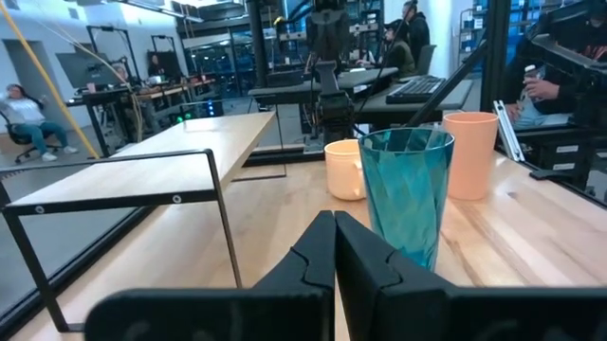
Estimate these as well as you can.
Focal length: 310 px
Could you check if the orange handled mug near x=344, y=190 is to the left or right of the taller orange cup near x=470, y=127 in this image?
left
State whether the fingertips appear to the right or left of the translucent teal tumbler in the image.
left
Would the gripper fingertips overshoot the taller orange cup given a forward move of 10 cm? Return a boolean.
false
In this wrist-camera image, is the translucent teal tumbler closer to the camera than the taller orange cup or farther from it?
closer
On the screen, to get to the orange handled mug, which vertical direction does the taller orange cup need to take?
down
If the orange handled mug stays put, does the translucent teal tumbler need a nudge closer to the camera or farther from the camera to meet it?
farther
